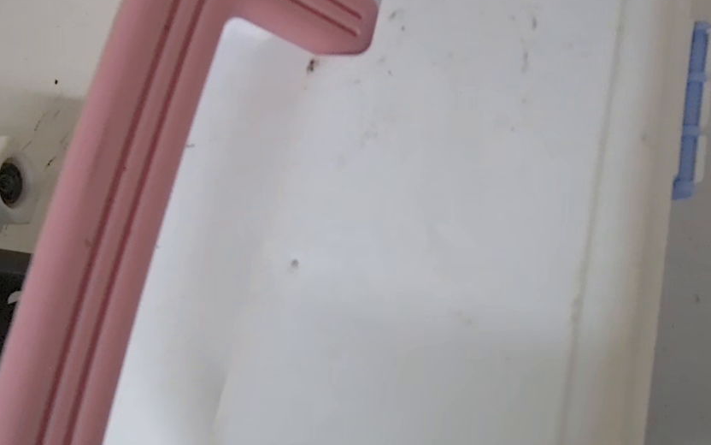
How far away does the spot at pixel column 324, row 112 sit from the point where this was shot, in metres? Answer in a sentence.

The camera sees the spot at pixel column 324, row 112 at a depth of 0.128 m.

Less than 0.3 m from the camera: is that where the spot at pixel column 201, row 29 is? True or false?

true

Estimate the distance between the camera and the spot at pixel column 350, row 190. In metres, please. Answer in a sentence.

From where the picture was taken, the spot at pixel column 350, row 190 is about 0.120 m away.

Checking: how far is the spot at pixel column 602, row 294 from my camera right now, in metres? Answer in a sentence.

The z-distance from the camera to the spot at pixel column 602, row 294 is 0.100 m.

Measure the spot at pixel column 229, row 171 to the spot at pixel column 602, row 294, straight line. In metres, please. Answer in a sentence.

The distance of the spot at pixel column 229, row 171 from the spot at pixel column 602, row 294 is about 0.081 m.

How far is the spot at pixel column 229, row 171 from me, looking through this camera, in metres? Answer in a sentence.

The depth of the spot at pixel column 229, row 171 is 0.131 m.

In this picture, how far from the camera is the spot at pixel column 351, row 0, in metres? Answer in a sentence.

The depth of the spot at pixel column 351, row 0 is 0.130 m.

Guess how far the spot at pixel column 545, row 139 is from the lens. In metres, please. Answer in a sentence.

The range from the camera to the spot at pixel column 545, row 139 is 0.112 m.

